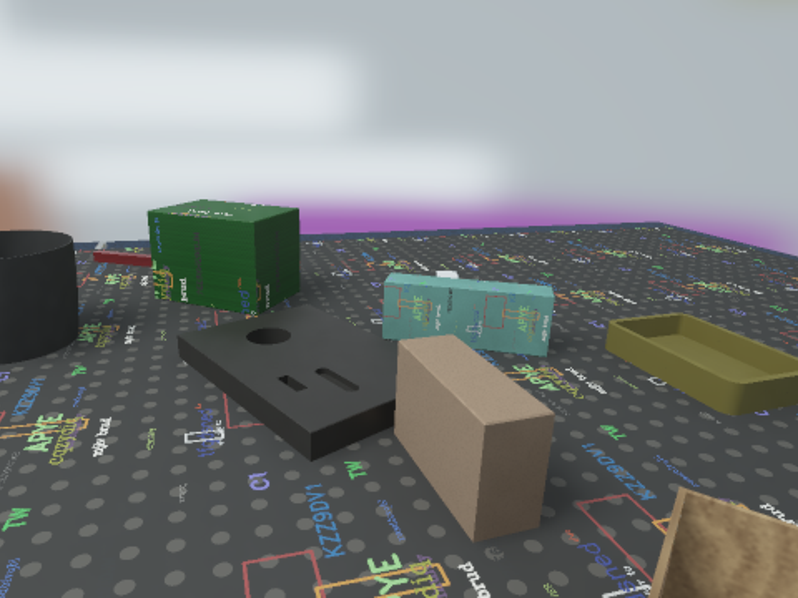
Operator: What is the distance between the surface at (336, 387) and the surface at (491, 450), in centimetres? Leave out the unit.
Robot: 13.1
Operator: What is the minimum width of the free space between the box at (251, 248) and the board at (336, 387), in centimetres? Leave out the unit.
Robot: 4.3
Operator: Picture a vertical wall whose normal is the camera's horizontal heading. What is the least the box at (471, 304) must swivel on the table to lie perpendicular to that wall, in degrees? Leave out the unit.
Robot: 81
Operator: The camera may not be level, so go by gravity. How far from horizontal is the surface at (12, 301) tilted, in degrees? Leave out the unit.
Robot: 87
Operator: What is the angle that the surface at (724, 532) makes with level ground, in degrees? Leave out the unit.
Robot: 90
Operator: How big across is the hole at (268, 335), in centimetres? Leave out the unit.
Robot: 3.3
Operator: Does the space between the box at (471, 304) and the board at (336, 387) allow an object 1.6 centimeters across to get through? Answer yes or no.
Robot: yes
